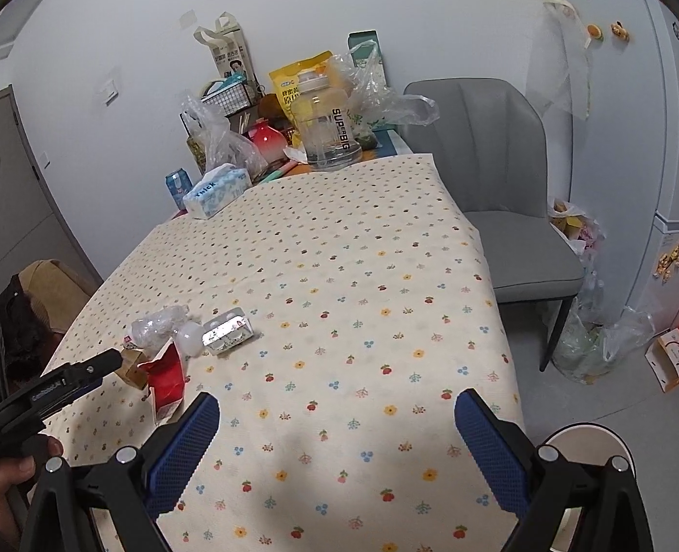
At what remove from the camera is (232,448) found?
17.2cm

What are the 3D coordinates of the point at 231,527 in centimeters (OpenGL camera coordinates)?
(-6.7, -15.1, -12.4)

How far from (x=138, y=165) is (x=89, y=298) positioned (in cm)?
79.3

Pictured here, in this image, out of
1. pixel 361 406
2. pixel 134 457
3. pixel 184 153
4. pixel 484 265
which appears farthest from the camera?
pixel 184 153

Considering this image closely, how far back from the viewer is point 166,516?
0.13 m

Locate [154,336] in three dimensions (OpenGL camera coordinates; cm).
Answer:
(-17.9, -5.4, -24.4)

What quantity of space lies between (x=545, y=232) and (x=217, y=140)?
0.97 metres

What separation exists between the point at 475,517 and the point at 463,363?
0.10 metres

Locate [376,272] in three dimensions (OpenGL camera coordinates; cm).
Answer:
(3.6, 0.4, -28.9)

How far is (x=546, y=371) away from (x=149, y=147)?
179.8 centimetres

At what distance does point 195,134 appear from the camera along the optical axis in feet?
2.33

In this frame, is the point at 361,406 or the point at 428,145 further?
the point at 428,145

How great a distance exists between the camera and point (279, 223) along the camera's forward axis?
444 mm

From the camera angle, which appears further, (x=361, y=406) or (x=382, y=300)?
(x=382, y=300)

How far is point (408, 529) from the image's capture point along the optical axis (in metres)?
0.11

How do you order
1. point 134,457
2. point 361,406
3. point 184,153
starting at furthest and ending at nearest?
point 184,153
point 361,406
point 134,457

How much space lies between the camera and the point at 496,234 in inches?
31.28

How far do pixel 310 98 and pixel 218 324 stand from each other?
1.619 ft

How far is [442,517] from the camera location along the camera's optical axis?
4.31 inches

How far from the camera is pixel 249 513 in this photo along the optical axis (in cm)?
13.2

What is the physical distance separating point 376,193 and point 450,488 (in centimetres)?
40.1

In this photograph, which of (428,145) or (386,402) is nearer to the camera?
(386,402)

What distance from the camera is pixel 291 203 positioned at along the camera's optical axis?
501 mm
